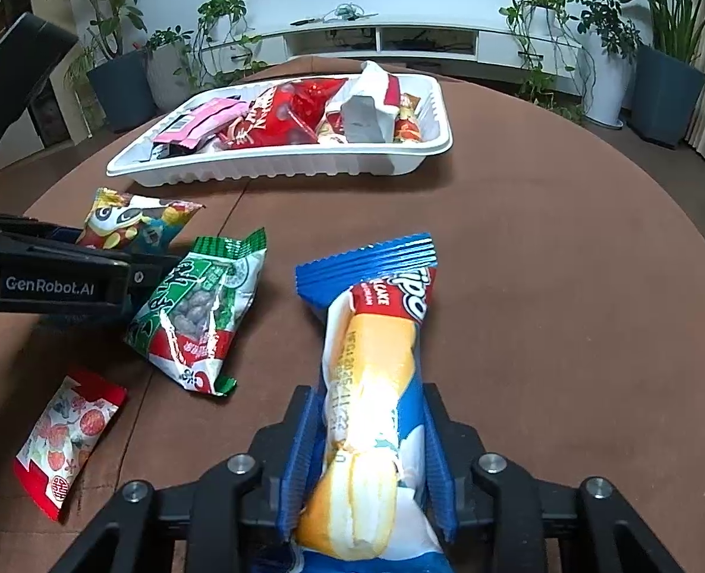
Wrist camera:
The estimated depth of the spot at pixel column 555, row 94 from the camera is 1635 mm.
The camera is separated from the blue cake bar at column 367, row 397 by 96 mm.
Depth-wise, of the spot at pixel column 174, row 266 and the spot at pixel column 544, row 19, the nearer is the spot at pixel column 174, row 266.
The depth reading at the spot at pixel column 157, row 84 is 1791 mm.
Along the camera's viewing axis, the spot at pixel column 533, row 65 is 1409 mm out.
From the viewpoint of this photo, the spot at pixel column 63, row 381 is 147 mm away.
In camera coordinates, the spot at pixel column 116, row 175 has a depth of 245 mm.
